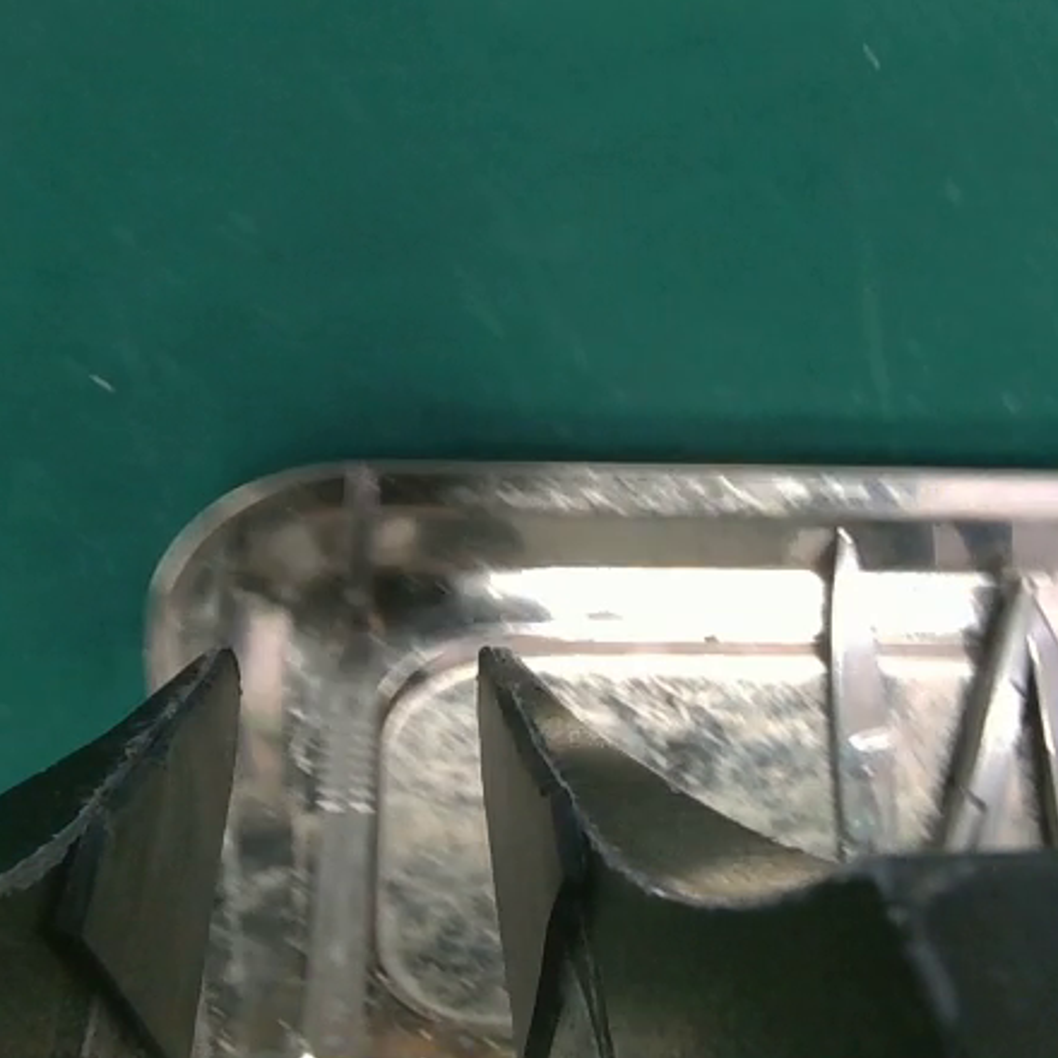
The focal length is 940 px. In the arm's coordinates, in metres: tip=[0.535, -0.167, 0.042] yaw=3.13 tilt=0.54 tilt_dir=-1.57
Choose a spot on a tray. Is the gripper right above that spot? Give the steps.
Tray: pixel (681, 599)
Spot straight below the gripper: (366, 609)
Offset right in the picture ≈ 0.056 m
Offset up in the picture ≈ 0.003 m
Picture right, in the arm's axes = (cos(yaw), sin(yaw)) = (cos(3.13), sin(3.13)) = (-1.000, 0.012)
Picture up, in the arm's axes = (-sin(yaw), cos(yaw)) = (-0.012, -1.000)
Move = offset right × picture right + offset up × picture up = 0.056 × (-1.000, 0.012) + 0.003 × (-0.012, -1.000) = (-0.056, -0.002) m
New position = tip + move = (0.535, -0.167) + (-0.056, -0.002) = (0.479, -0.169) m
Distance to move = √((-0.056)² + (-0.002)²) = 0.056 m
Lined up (within 0.02 m)? 0.056 ≥ 0.02, so no
